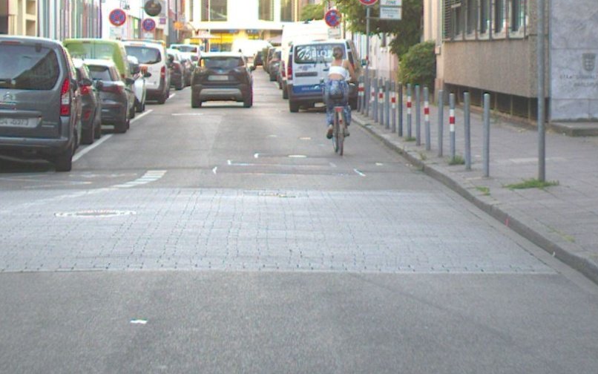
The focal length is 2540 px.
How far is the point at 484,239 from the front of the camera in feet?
69.1

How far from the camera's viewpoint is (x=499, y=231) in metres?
22.0

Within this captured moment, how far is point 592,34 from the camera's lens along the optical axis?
4593 cm

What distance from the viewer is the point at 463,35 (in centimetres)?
6969

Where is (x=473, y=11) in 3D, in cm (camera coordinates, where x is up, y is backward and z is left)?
(435, -6324, -436)

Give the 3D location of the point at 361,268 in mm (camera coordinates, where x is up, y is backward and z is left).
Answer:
(-586, -18389, -454)

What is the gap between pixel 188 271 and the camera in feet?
58.2

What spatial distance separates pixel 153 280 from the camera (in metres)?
17.0

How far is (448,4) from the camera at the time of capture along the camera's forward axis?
248 feet

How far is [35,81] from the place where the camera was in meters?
33.7

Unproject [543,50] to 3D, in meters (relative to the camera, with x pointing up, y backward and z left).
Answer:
(2.56, -47.92, -4.61)

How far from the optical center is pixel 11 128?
110ft
